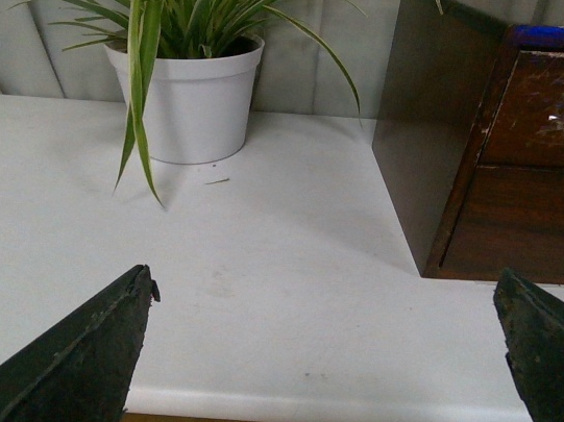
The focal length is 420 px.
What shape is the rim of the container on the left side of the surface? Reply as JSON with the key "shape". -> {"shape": "round"}
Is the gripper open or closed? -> The gripper is open.
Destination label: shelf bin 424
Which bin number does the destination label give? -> Bin 424
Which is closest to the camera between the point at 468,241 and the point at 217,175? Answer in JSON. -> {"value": "point at 468,241"}
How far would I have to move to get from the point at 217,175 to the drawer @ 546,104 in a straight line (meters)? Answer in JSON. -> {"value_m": 0.336}
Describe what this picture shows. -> A potted plant with long green leaves and a dark brown wooden piece of furniture stand on a white surface, with two dark gripper fingers in the foreground.
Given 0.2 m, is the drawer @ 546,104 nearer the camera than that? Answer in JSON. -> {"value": false}
